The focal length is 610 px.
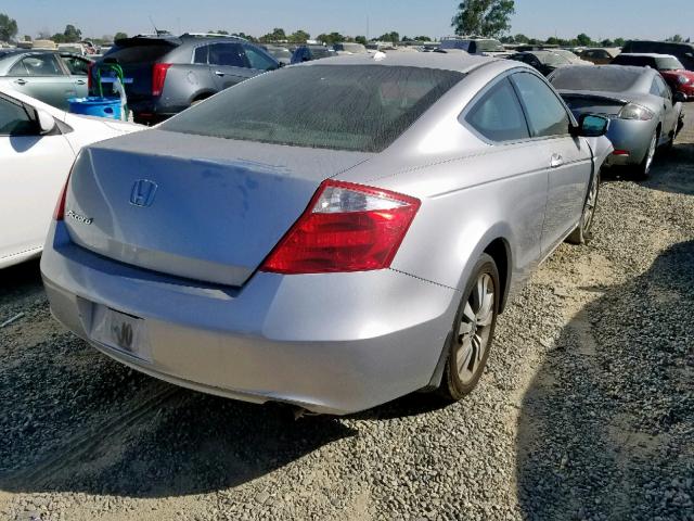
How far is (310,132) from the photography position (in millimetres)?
2473

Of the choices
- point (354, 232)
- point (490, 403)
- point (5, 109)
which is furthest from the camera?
point (5, 109)

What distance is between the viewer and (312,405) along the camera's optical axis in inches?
79.7

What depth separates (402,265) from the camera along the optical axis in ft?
6.64

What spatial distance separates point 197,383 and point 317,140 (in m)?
1.02

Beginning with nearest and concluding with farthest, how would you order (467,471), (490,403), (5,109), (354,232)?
(354,232), (467,471), (490,403), (5,109)

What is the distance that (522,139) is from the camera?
3.12 m

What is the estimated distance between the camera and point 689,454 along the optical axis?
241 cm

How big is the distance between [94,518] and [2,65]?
9.93m

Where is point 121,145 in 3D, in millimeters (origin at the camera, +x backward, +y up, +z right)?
(-2398, 452, -888)

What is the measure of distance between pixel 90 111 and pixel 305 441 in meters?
5.23

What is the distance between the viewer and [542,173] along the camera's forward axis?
3178 mm

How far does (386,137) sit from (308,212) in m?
0.59

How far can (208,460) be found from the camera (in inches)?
92.8

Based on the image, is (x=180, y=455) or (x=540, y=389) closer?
(x=180, y=455)

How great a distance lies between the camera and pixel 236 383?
2.01 meters

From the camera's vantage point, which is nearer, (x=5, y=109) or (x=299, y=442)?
(x=299, y=442)

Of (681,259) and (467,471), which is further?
(681,259)

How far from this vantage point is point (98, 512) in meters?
2.10

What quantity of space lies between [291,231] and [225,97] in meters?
1.46

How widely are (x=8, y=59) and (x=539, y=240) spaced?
993 centimetres

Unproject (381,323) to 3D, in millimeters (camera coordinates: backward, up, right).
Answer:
(-1975, -206, 111)

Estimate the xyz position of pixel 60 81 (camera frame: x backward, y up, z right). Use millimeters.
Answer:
(-10305, 3025, -4864)
